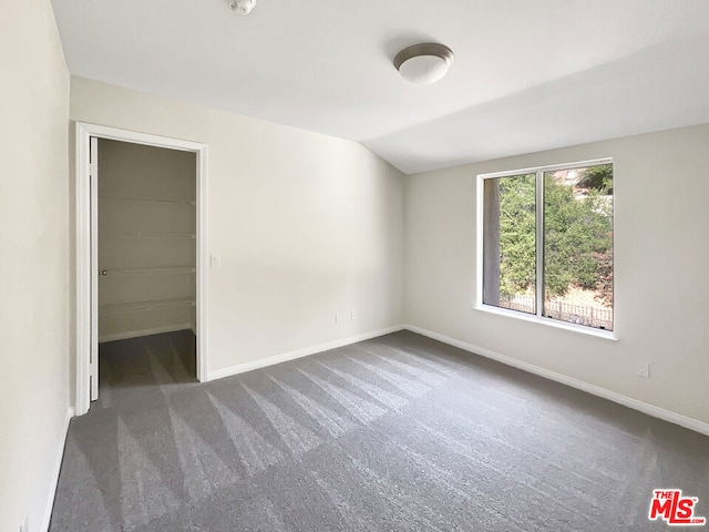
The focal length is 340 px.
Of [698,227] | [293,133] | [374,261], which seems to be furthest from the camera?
[374,261]

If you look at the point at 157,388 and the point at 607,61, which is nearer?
the point at 607,61

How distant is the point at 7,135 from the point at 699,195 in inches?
152

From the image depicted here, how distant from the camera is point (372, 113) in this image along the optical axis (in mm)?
3131

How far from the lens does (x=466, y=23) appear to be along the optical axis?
179cm

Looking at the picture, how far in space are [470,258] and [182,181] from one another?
13.3 feet

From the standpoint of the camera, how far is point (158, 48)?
2090 millimetres

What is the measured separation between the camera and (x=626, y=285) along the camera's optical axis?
9.23 feet

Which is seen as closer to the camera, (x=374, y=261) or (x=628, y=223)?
(x=628, y=223)

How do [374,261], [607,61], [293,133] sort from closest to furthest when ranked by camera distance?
[607,61] < [293,133] < [374,261]

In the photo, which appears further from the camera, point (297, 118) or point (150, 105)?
point (297, 118)

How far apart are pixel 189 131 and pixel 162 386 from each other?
7.46 feet

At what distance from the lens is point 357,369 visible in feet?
11.4

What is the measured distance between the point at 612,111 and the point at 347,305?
310 cm

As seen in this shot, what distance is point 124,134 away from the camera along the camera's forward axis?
105 inches

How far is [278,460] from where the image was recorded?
6.82ft

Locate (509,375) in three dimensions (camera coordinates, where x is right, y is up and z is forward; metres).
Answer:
(1.54, -1.09, 3.38)

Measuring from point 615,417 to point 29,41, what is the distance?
411 cm

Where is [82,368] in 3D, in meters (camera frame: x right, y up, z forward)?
(-2.06, -0.78, 2.56)

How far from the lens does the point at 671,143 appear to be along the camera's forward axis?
8.36ft

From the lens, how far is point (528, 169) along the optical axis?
3.49 m

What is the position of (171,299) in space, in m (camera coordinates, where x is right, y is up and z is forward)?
(-2.61, -0.48, 4.81)

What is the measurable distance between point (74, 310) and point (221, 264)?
3.66 ft
